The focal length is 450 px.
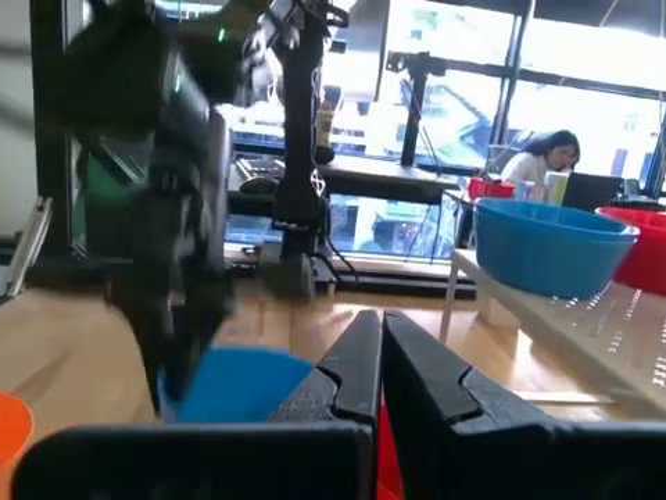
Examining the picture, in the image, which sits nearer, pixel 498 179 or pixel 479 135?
pixel 498 179

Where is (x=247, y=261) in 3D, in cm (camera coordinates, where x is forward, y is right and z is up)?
(74.9, -14.1, -2.0)

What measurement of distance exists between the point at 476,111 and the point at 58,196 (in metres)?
3.24

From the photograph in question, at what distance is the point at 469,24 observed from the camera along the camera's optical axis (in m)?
3.25

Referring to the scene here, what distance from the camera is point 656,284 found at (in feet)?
1.16

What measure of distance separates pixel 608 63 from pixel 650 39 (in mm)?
372

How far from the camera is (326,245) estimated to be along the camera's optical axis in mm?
769

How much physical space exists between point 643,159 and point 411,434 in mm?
4200

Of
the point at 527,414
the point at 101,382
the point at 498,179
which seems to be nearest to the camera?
the point at 527,414

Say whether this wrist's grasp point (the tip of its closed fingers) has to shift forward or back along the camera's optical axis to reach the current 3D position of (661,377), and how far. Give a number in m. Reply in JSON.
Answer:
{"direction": "forward", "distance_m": 0.107}

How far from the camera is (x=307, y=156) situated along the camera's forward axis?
0.64m

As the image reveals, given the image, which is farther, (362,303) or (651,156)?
(651,156)

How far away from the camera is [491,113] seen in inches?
132.97

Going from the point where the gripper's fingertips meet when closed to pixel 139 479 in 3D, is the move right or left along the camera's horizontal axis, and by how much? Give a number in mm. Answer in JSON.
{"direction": "left", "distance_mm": 28}

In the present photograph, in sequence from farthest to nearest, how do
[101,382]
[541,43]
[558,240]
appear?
[541,43]
[101,382]
[558,240]

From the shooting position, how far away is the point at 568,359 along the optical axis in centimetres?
25.1

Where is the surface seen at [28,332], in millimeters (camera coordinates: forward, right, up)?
(489, -330, -89)

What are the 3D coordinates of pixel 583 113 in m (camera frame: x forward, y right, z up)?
(3.361, 1.900, 1.037)

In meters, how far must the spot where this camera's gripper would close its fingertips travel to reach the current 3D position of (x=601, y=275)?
0.27

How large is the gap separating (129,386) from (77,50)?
0.29m

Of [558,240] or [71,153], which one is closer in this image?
[558,240]

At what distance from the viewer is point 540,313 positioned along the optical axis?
0.939ft

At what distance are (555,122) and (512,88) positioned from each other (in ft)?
1.40

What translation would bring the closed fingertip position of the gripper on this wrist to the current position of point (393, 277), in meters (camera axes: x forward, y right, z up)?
(0.663, 0.091, -0.028)

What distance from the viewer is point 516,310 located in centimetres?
30.9

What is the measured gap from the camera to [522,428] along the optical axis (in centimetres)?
4.2

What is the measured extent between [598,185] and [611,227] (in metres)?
2.53
